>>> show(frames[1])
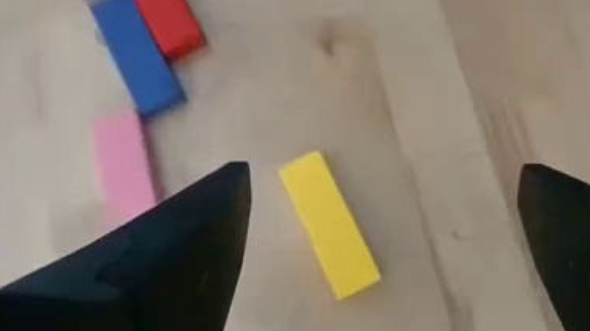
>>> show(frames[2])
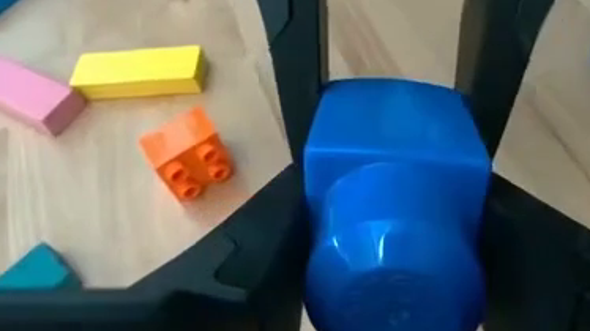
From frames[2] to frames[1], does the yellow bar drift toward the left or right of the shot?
right
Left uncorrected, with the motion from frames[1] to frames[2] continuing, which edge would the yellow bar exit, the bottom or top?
top
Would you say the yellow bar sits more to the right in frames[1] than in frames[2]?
yes
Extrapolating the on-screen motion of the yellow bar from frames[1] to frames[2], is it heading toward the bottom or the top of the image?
the top
